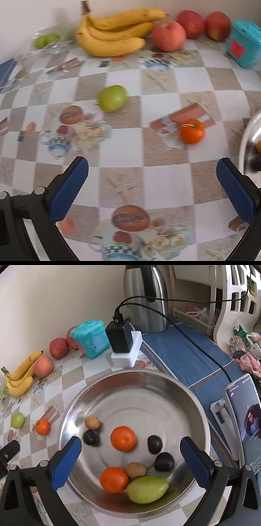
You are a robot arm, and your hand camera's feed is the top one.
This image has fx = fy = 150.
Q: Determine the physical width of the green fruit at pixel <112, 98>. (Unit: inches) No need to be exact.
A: 2 inches
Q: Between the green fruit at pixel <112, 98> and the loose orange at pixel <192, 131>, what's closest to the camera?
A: The closer one is the loose orange.
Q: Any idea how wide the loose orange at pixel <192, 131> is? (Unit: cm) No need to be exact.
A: 4 centimetres, roughly.
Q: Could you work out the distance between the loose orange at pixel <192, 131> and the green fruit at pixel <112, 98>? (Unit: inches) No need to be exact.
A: Looks like 5 inches.
